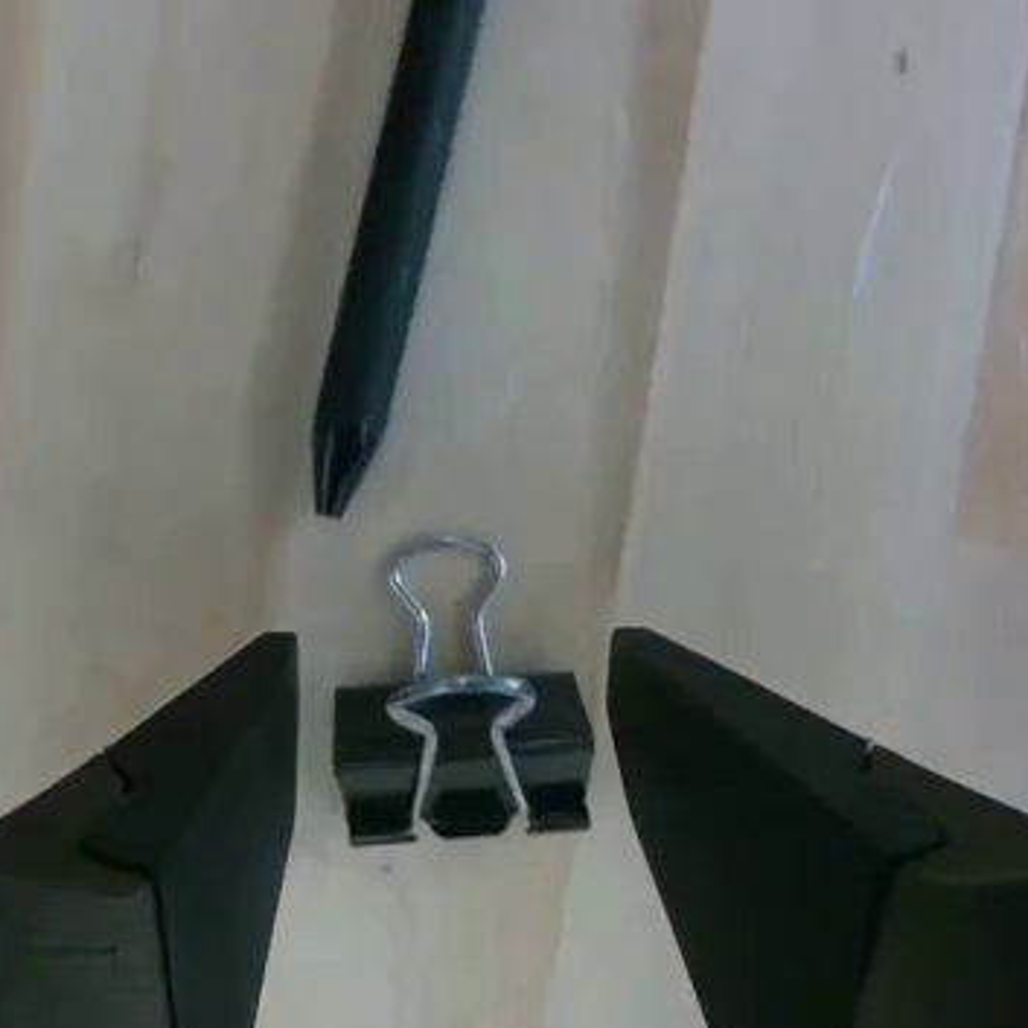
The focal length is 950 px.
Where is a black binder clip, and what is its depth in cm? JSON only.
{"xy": [461, 744], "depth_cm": 12.4}
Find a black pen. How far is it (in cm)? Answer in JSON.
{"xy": [345, 467], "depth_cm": 12.5}
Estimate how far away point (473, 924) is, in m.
0.13
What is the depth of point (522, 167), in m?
0.13
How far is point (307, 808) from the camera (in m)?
0.13
